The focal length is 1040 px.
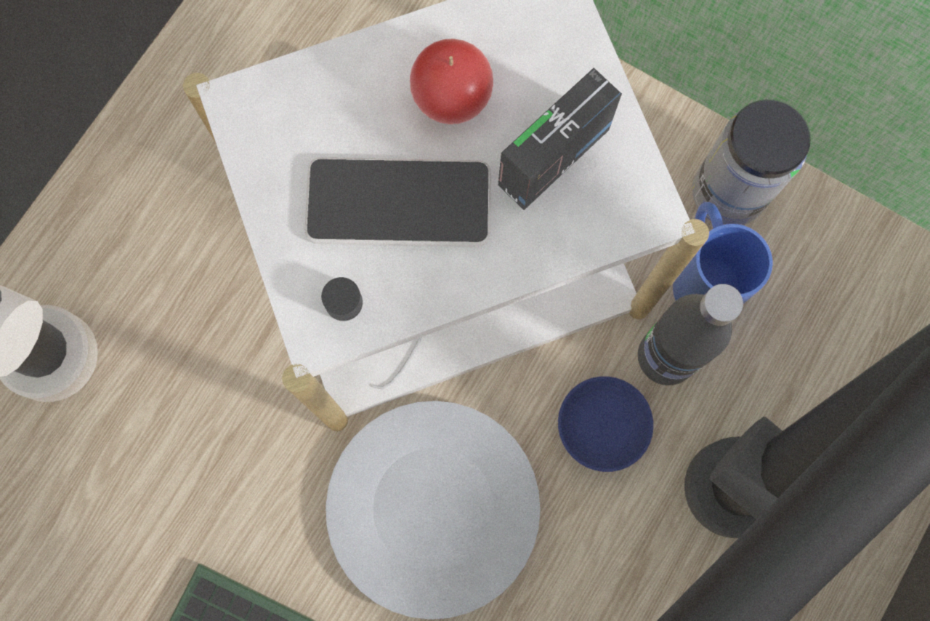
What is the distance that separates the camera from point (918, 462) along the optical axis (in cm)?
59.9

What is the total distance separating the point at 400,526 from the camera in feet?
3.293

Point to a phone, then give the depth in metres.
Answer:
(398, 202), 0.797 metres

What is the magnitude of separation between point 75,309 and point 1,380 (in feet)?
0.326

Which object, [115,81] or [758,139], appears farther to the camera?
[115,81]

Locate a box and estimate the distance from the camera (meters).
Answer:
(558, 138), 0.743 meters

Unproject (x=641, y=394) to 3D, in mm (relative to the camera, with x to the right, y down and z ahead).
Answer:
(173, 82, 1017)

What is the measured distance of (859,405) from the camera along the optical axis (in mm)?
722

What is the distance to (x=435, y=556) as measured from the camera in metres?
0.997

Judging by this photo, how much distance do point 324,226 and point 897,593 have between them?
644 millimetres

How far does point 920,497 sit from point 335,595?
1.886 feet

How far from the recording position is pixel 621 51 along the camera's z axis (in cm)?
165.6

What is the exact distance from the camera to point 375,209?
0.795 m

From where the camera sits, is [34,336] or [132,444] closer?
[34,336]

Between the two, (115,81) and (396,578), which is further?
(115,81)

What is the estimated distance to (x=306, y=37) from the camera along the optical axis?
1.122 metres

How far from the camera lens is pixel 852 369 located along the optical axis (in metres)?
1.043

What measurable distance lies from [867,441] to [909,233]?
0.539 metres

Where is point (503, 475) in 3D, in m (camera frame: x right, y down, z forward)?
(0.037, 0.159, 1.009)
